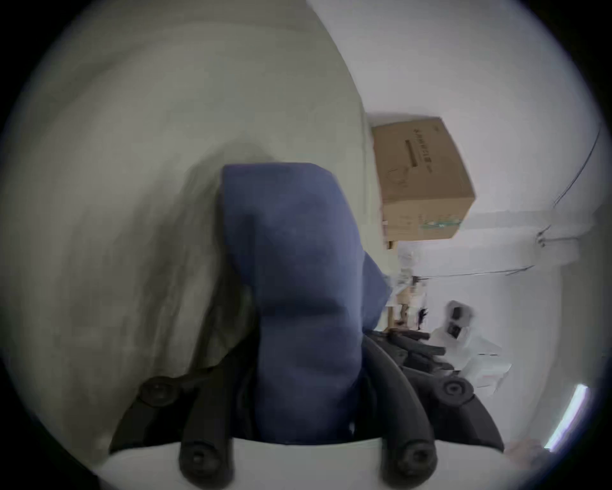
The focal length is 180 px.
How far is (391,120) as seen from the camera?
896mm

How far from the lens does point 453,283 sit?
7.271ft

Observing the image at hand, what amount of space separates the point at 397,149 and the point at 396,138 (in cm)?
9.9

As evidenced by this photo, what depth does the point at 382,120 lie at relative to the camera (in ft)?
2.987

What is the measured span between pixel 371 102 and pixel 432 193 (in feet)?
2.112

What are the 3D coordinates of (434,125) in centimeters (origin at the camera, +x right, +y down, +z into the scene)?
(76.0, -71.3, 73.7)

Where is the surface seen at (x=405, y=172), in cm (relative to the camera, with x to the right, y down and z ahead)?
(50.1, -37.2, 78.0)

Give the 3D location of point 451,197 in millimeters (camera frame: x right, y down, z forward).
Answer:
(659, -217, 632)

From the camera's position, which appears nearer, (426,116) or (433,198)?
(433,198)

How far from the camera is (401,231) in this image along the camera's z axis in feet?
3.427

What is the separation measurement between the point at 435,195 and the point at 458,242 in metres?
2.363

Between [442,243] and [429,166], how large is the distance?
2.313 metres

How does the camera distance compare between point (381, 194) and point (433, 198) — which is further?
point (381, 194)

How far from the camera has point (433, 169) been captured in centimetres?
69.7

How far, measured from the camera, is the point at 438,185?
670 mm

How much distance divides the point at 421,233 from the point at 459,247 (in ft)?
6.862

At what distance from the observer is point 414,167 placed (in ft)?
2.493

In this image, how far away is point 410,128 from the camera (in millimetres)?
828

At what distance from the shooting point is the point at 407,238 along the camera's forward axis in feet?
3.715

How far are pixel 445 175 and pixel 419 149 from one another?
0.217 metres
